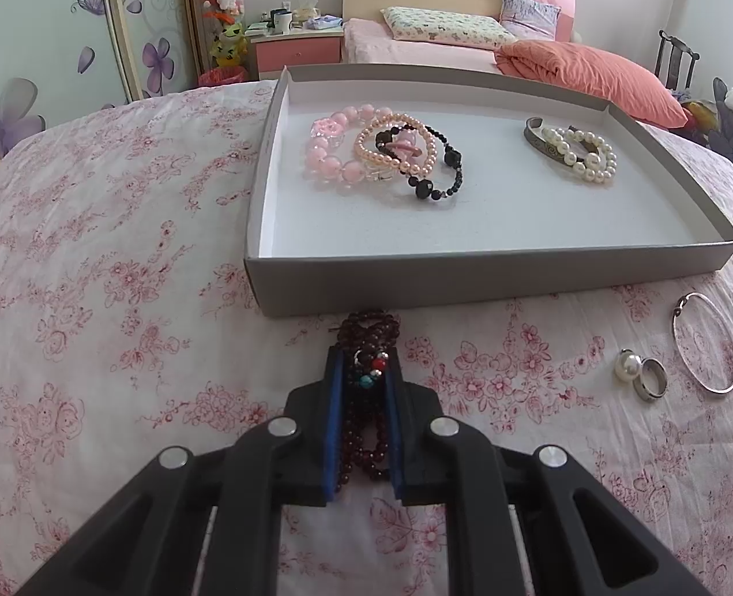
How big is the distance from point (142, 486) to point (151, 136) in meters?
0.28

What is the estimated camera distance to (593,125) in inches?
10.82

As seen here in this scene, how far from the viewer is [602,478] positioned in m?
0.10

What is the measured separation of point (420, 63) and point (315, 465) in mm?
1430

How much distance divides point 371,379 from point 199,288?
0.09 metres

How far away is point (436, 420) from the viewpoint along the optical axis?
0.08 metres

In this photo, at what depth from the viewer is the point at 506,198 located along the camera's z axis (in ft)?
0.63

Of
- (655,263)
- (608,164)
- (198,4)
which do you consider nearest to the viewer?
(655,263)

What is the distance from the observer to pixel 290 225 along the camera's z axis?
170mm

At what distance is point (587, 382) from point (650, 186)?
0.23 m

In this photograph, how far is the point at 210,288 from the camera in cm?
14.7

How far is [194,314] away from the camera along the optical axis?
13.9 cm

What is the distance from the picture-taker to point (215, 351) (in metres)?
0.13

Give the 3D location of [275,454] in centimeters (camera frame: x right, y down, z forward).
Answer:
(-2.0, 3.4, 7.0)

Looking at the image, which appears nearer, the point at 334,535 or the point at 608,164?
the point at 334,535

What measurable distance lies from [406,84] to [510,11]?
203.0 cm

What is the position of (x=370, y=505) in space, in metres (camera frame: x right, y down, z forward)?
(0.001, 0.068, 0.102)

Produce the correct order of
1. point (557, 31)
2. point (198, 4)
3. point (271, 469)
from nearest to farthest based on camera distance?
point (271, 469) < point (198, 4) < point (557, 31)

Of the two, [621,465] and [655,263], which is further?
[655,263]

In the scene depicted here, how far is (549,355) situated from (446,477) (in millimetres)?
92

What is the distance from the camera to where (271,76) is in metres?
1.53

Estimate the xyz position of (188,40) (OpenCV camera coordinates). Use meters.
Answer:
(-1.013, -1.435, 1.418)

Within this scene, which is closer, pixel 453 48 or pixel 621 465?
pixel 621 465
